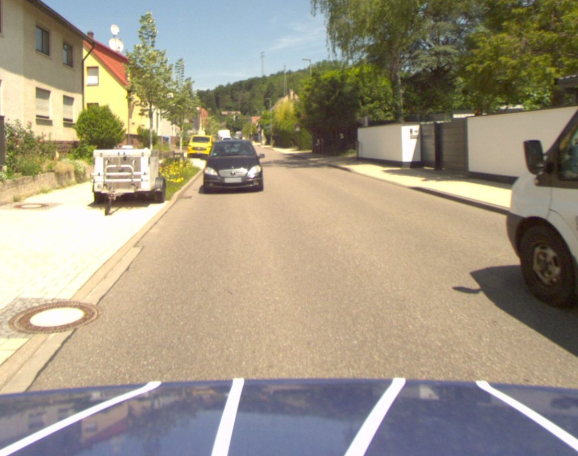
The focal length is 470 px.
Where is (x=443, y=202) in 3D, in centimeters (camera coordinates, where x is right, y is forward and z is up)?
(359, 1169, 68)

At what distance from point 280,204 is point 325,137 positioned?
2555 centimetres

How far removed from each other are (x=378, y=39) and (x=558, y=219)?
23.3m

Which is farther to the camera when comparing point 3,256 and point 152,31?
point 152,31

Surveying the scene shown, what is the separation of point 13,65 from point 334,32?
14000mm

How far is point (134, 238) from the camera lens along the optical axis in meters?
8.08

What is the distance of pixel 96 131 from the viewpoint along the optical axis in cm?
2238

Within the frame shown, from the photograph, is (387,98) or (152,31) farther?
(387,98)

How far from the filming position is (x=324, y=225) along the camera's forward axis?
8.93m

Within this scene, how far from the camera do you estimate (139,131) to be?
3555 centimetres

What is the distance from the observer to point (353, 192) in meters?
13.9

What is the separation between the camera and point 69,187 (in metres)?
14.8

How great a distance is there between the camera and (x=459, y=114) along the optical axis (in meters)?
27.4

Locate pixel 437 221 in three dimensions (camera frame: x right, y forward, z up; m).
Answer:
(2.73, 9.33, 0.18)

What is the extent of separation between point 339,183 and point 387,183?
5.11 ft

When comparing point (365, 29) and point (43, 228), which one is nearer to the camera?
point (43, 228)

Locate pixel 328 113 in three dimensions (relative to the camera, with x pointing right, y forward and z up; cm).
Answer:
(257, 3113, 764)

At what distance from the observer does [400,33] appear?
965 inches

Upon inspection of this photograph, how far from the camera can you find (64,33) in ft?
69.0

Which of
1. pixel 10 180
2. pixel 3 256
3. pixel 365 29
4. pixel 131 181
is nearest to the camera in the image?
pixel 3 256

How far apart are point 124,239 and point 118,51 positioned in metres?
31.6

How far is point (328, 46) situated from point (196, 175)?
36.3ft

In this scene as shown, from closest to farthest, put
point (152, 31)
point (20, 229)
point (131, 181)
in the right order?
point (20, 229), point (131, 181), point (152, 31)
